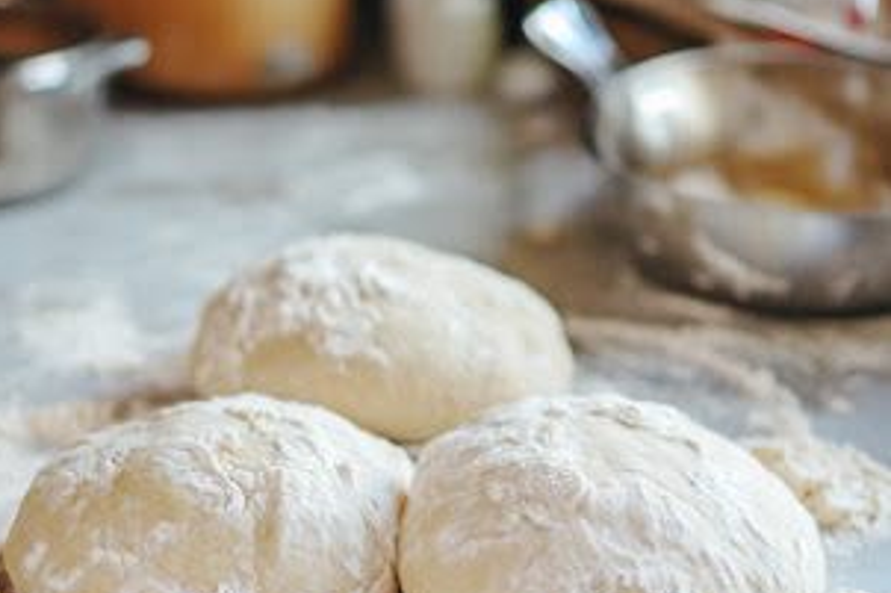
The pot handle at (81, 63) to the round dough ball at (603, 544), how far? Around 0.48 metres, point to point.
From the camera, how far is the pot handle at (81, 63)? 1.29 metres or so.
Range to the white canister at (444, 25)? About 1.49 metres from the camera.
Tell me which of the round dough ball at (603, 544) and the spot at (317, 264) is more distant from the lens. It would be the spot at (317, 264).
